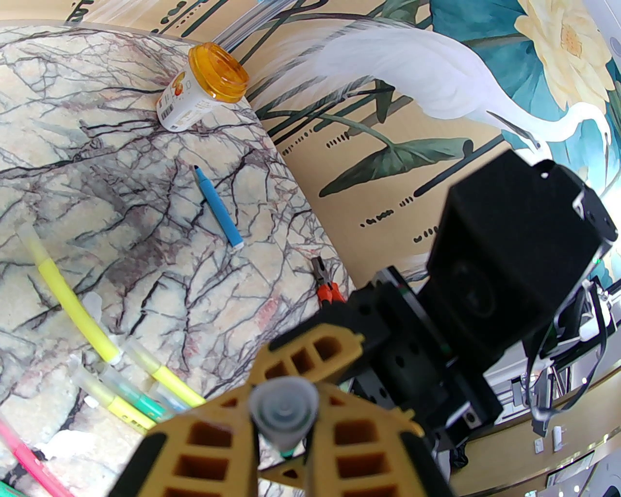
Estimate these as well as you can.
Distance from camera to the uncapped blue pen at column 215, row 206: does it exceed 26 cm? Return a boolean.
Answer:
True
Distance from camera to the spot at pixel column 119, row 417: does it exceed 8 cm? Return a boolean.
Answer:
True
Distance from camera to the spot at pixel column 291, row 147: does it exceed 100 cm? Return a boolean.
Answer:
False
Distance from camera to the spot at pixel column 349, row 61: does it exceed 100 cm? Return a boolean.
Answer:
False
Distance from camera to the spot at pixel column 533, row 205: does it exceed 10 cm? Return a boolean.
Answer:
False
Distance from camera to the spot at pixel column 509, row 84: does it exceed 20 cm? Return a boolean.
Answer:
True
